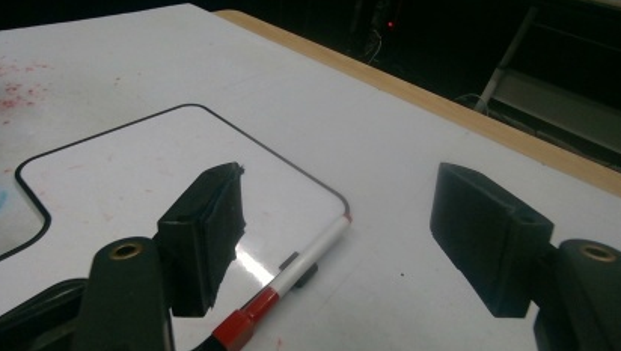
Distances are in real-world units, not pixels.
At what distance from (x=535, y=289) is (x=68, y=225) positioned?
0.243 metres

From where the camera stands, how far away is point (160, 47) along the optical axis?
42.9cm

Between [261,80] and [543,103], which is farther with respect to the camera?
[543,103]

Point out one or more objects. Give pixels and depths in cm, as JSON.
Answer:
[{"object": "board", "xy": [145, 163], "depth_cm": 25.7}, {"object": "marker", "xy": [294, 270], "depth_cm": 19.6}]

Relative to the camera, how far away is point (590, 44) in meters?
1.212

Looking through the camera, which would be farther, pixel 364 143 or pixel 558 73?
pixel 558 73

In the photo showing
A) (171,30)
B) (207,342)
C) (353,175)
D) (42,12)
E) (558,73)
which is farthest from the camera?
(558,73)

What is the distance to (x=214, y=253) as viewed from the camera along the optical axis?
76 mm

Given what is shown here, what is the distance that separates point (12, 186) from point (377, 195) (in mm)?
268

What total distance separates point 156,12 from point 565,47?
146.2cm

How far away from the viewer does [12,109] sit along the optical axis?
293mm

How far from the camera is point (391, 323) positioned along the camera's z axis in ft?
0.623

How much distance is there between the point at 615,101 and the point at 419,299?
5.113 ft

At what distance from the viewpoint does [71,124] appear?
0.288m

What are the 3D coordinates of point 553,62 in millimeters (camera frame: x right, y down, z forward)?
(982, -456, 1308)

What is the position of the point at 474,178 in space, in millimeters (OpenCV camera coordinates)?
(43, 1, 87)

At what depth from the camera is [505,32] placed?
136.9 centimetres

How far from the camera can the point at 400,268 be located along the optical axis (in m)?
0.219
